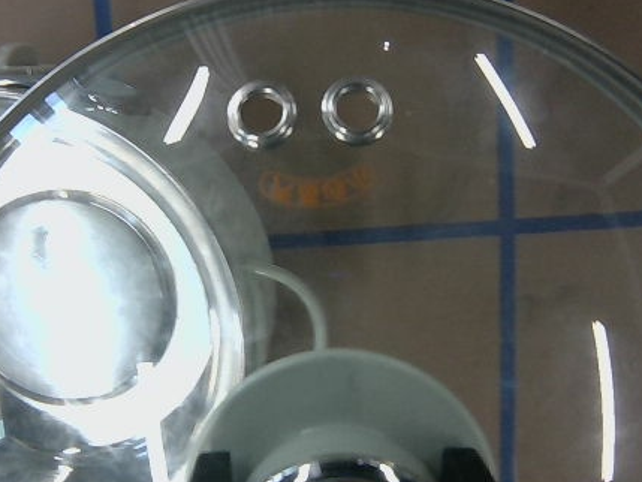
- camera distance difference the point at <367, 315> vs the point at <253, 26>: 228 millimetres
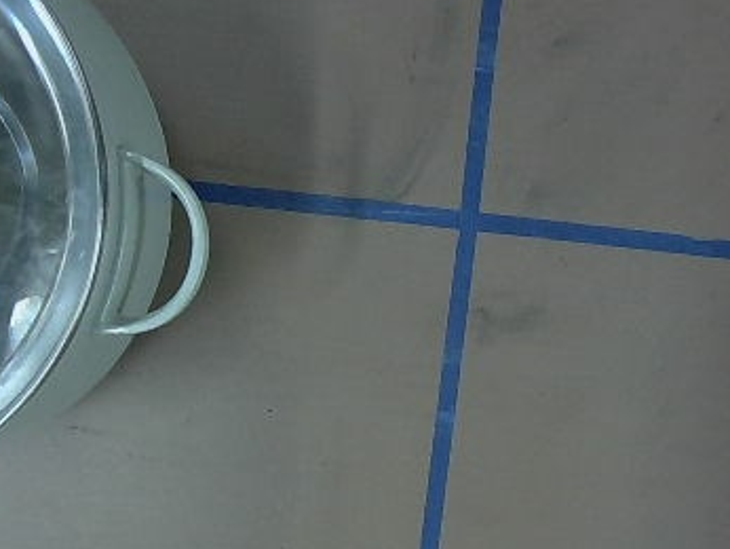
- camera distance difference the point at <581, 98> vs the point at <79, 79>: 124 millimetres
